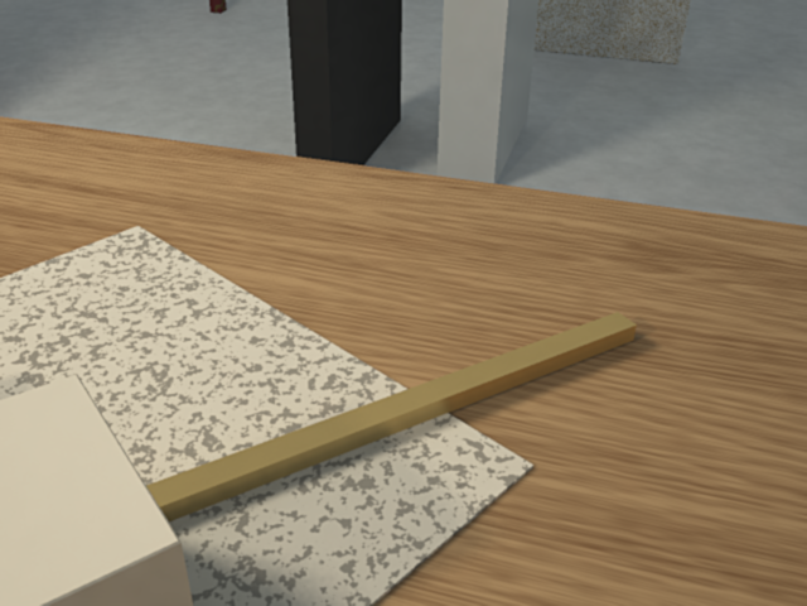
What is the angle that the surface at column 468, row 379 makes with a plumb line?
About 90 deg.
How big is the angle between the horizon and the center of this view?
About 33 deg.
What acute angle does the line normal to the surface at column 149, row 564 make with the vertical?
About 89 deg.
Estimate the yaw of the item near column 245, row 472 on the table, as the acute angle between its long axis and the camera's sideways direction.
About 31 deg.
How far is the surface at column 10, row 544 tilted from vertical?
About 90 deg.
